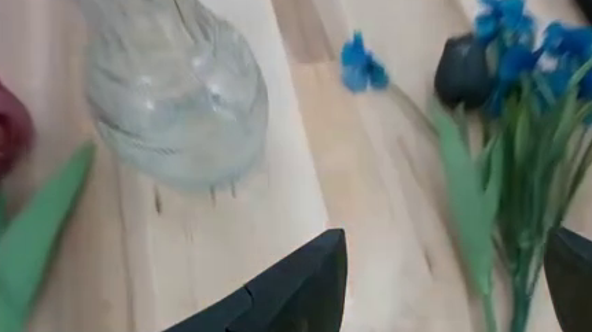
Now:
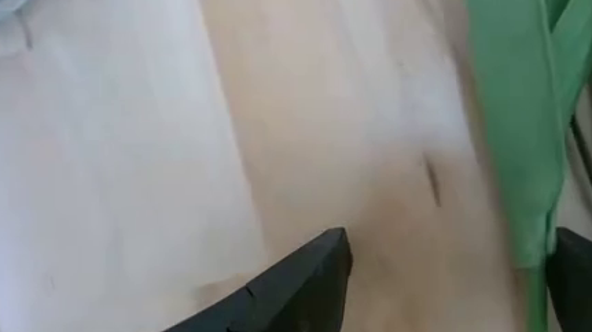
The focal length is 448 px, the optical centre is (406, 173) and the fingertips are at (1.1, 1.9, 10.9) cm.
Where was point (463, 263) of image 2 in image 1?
[446, 302]
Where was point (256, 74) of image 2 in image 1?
[345, 216]
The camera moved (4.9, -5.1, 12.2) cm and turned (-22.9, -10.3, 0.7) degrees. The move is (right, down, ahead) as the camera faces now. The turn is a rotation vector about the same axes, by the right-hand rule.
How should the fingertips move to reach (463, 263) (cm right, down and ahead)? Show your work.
In image 1: (446, 302)
Lens distortion: small
Corrected for the turn = (446, 302) rotated by (22.9, 10.3, -0.7) degrees = (528, 119)
Parallax in y = 119 - 263 = -144 px
Pixels from centre = 119 - 173 = -54 px
Depth = (focal length × move down - pixels from centre × move ahead) / parallax = (448 × (-5.1) - (-54) × 12.2) / (-144) = (-2284.8 - (-658.8)) / (-144) = -1626 / (-144) = 11.3 cm
Right of the camera = (x - centre x) × depth / focal length = (463 - 406) × 11.3 / 448 = 1.4 cm
Down from the camera = (y - centre y) × depth / focal length = (263 - 173) × 11.3 / 448 = 2.3 cm
Offset = (right, down, depth) - fingertips = (1.4, 2.3, 11.3) - (1.1, 1.9, 10.9) = (0.3, 0.4, 0.4) cm
Is that point where the fingertips would close? yes
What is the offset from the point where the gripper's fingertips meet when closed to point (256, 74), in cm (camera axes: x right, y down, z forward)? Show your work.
In image 1: (345, 216)
Lens distortion: small
Corrected for the turn = (345, 216) rotated by (22.9, 10.3, -0.7) degrees = (426, 33)
Parallax in x = 426 - 256 = 170 px
Pixels from centre = 426 - 406 = 20 px
Depth = (focal length × move right - pixels from centre × move ahead) / parallax = (448 × 4.9 - 20 × 12.2) / 170 = (2195.2 - 244) / 170 = 1951.2 / 170 = 11.5 cm
Right of the camera = (x - centre x) × depth / focal length = (256 - 406) × 11.5 / 448 = -3.9 cm
Down from the camera = (y - centre y) × depth / focal length = (74 - 173) × 11.5 / 448 = -2.5 cm
Offset = (right, down, depth) - fingertips = (-3.9, -2.5, 11.5) - (1.1, 1.9, 10.9) = (-5.0, -4.4, 0.6) cm
Is that point where the fingertips would close? no
